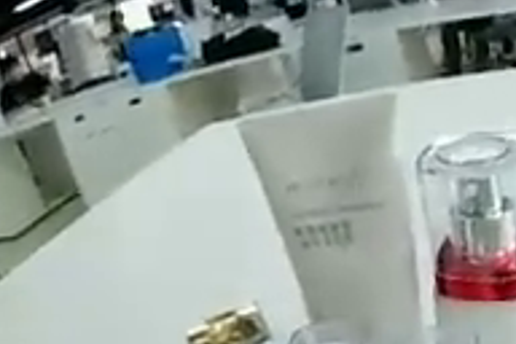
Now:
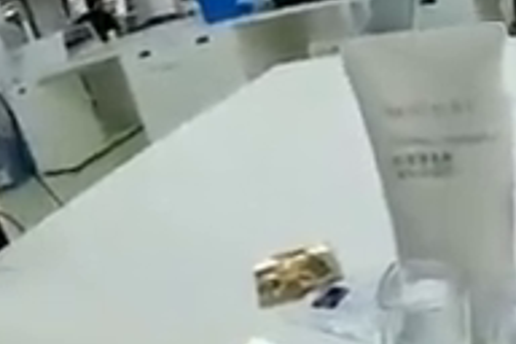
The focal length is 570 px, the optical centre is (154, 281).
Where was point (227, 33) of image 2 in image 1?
[159, 93]
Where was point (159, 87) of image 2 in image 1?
[94, 151]
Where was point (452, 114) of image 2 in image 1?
[347, 185]
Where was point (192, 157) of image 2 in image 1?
[124, 223]
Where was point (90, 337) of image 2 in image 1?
out of view
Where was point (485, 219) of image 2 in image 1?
[387, 279]
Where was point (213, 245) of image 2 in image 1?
[146, 312]
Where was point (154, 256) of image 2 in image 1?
[89, 325]
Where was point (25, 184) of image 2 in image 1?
out of view
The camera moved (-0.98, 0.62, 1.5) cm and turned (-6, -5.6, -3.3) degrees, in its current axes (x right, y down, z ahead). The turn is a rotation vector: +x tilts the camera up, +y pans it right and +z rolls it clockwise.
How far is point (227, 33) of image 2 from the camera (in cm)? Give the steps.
Same point in image 1: (159, 93)
Lens distortion: too large to triangulate
Estimated depth ≈ 258.1 cm
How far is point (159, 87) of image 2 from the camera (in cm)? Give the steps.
Same point in image 1: (94, 151)
Lens distortion: too large to triangulate
Estimated depth ≈ 300.9 cm
